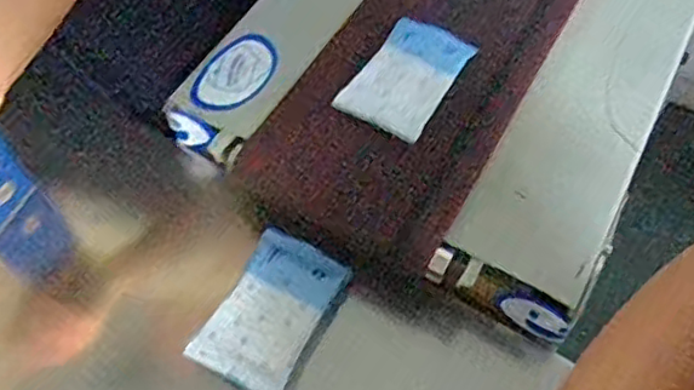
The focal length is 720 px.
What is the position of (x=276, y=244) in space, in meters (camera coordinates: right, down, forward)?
(-0.062, 0.043, 0.667)

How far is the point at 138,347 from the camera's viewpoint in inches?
42.68

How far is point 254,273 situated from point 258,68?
0.652 feet

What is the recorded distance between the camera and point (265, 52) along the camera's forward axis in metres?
0.715

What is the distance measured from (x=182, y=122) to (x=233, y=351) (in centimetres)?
23.5

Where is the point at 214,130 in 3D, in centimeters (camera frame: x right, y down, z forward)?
(-12.6, -6.3, 70.2)

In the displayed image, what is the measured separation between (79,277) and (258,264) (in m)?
0.285

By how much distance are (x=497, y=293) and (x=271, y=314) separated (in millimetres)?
197

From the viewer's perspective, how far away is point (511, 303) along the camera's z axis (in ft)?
2.107

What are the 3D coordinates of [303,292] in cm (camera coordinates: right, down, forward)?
(-3.6, 8.3, 63.9)

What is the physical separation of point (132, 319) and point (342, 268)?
52.7cm

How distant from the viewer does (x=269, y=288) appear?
641 millimetres

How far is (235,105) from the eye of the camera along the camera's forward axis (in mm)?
687

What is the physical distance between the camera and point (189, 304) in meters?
1.082

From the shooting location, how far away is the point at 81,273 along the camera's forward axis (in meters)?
0.833

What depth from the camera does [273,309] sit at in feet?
2.076

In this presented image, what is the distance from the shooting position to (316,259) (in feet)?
2.185

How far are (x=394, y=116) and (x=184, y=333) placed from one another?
0.577 metres
